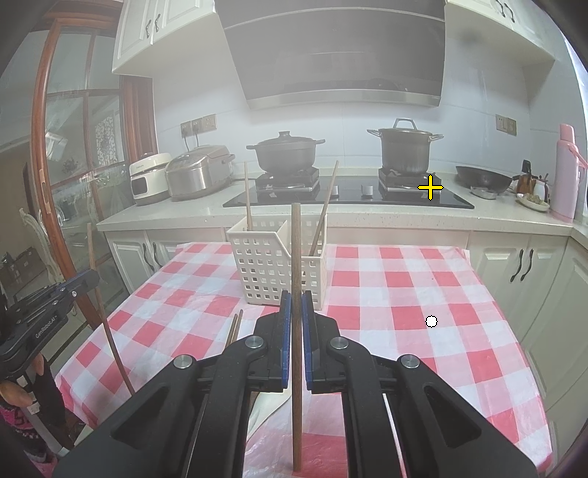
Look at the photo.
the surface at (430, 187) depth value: 68.1 centimeters
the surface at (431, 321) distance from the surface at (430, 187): 54.8 centimeters
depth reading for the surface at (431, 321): 31.5 centimeters
